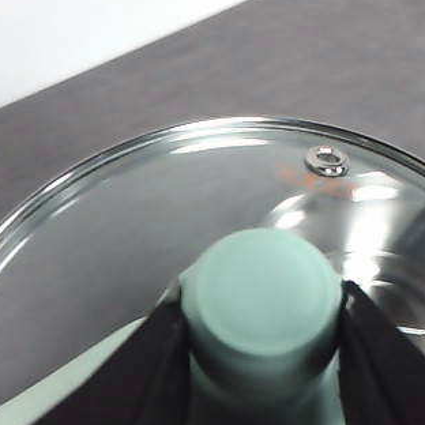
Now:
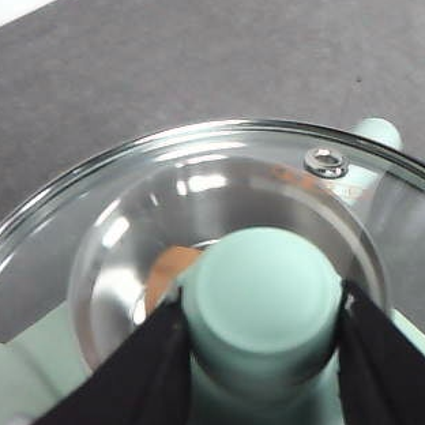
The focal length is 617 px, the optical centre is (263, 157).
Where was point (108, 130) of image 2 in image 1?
hidden
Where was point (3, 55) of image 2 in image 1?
[153, 67]
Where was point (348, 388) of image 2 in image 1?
on the gripper
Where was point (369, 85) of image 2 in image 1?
out of view
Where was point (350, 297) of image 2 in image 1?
on the gripper
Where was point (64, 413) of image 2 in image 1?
on the gripper
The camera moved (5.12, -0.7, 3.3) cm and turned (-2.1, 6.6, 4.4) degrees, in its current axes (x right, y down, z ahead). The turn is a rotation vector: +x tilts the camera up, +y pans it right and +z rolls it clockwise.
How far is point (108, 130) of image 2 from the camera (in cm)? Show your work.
Match in image 1: hidden, so can't triangulate
Estimated depth ≈ 53.9 cm
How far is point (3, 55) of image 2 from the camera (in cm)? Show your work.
Match in image 1: (153, 67)
Lens distortion: small
With the camera's turn undone = (153, 67) rotated by (2.1, -6.6, -4.4) degrees = (69, 53)
Parallax in x = 69 − 3 = 66 px
Pixels from centre = 69 − 263 = -194 px
Depth = (focal length × move right − pixels from centre × move ahead) ÷ parallax = (617 × 5.12 − (-194) × 3.3) ÷ 66 = (3159.04 − (-640.2)) ÷ 66 = 3799.24 ÷ 66 = 57.6 cm
